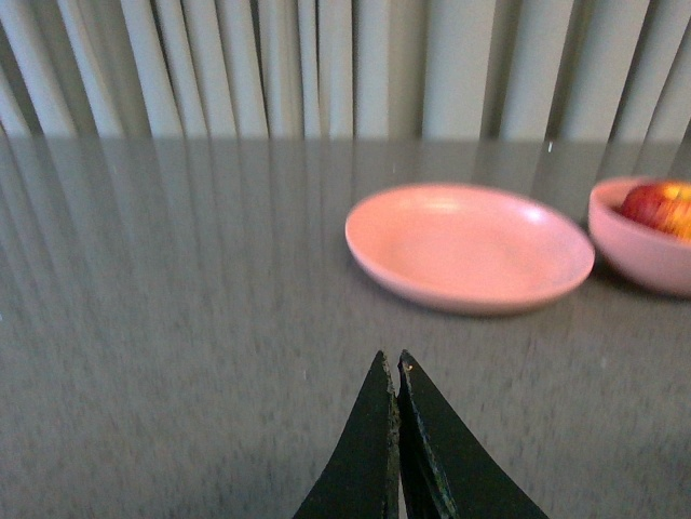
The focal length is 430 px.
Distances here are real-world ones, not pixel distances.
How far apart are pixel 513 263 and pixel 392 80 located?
0.44 m

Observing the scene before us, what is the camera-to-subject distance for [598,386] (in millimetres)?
246

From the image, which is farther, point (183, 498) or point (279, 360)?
point (279, 360)

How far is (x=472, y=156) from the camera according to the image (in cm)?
63.5

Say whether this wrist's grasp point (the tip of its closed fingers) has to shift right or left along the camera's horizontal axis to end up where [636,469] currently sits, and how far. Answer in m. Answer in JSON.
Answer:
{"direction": "right", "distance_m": 0.128}

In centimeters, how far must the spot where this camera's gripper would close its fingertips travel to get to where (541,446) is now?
15.7

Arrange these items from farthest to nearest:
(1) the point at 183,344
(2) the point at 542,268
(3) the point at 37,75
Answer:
(3) the point at 37,75 → (2) the point at 542,268 → (1) the point at 183,344

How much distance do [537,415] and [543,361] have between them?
0.05m

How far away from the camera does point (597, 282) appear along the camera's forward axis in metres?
0.34

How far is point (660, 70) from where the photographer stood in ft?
2.13

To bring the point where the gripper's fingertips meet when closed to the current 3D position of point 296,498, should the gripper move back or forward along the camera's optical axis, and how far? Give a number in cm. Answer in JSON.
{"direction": "forward", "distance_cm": 8.6}

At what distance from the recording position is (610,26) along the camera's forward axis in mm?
618

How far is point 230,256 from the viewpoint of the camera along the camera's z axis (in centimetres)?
37.1

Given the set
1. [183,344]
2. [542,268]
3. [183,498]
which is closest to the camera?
[183,498]

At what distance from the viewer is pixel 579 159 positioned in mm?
626

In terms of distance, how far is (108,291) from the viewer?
1.061 feet

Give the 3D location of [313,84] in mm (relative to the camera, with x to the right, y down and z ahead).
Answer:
(-50, -279, 664)

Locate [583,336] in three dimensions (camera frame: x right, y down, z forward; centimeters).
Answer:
(15.8, 4.7, 28.4)

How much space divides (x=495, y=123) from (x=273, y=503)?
707mm

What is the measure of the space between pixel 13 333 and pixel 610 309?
1.349 feet

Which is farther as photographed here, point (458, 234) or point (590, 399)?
point (458, 234)

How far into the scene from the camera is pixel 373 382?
0.281ft

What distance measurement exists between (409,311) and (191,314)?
5.99 inches

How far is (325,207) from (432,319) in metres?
0.21

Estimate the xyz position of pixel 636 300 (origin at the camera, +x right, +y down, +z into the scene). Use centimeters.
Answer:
(21.8, 2.6, 32.1)

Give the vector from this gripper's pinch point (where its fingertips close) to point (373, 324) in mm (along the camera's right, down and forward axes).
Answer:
(9, 19, 189)

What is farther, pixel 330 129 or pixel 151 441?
pixel 330 129
